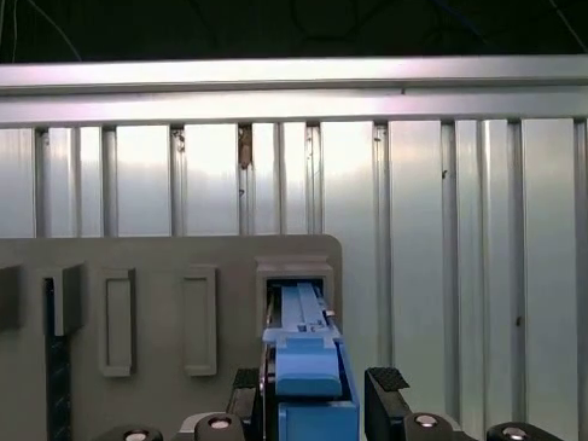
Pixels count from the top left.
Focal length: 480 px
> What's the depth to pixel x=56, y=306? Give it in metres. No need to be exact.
about 0.25 m
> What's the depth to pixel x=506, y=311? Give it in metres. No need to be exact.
about 0.29 m
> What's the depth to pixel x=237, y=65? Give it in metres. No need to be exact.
about 0.28 m
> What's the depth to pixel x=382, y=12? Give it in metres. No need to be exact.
about 1.09 m
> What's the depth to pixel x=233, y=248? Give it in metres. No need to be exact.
about 0.27 m
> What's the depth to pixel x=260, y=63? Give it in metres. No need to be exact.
about 0.28 m
